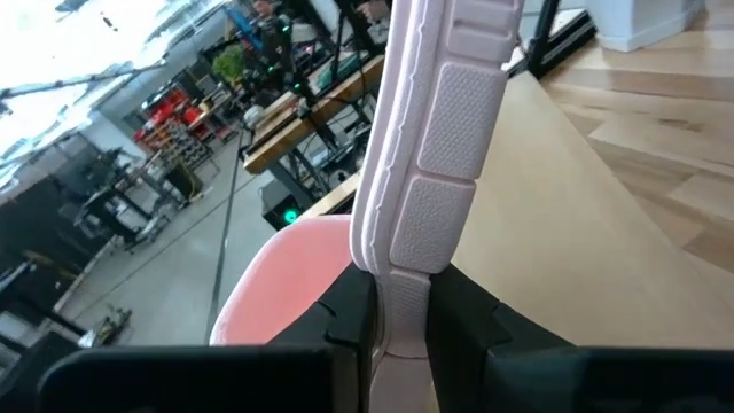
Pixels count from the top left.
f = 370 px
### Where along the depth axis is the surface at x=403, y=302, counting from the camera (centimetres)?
9.1 centimetres

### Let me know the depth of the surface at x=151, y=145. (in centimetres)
512.6 centimetres

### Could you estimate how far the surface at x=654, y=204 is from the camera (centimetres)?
36.0 centimetres

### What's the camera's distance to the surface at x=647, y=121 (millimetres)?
444 millimetres

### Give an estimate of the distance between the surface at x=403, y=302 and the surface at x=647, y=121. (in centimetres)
49.9 centimetres

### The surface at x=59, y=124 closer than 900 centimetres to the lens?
yes

